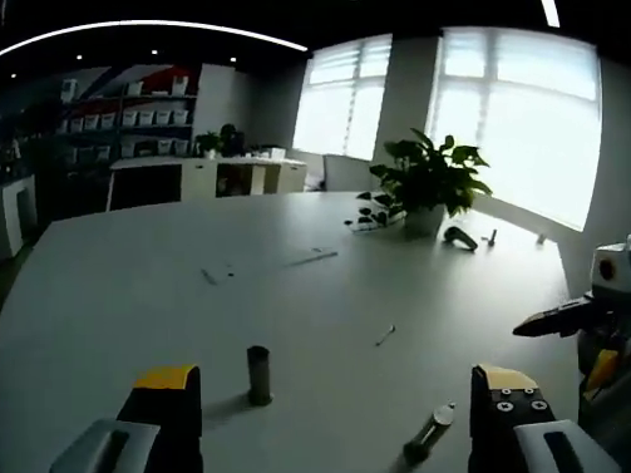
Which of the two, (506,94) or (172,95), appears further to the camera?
(172,95)

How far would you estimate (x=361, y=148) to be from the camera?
3.286 metres

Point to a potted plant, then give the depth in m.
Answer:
(419, 178), 0.790 m

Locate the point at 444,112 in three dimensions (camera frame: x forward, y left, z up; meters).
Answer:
(2.313, -1.311, 1.317)

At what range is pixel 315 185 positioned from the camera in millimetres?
3831

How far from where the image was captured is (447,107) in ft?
7.468

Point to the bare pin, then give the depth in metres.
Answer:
(259, 375), 0.204 metres

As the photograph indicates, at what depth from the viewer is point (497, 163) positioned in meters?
1.988

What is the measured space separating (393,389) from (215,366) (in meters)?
0.199

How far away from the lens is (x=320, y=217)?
87.9cm

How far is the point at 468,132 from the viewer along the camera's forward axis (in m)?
2.158

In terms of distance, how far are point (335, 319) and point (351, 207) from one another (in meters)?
0.773

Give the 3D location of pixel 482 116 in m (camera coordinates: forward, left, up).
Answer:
(2.012, -1.581, 1.204)

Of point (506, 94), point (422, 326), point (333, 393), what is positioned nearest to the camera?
point (333, 393)

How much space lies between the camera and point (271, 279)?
457 mm

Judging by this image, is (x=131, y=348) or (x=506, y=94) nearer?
(x=131, y=348)

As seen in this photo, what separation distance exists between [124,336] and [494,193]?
8.759 ft

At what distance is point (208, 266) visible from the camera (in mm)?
468

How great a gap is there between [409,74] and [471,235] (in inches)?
94.17
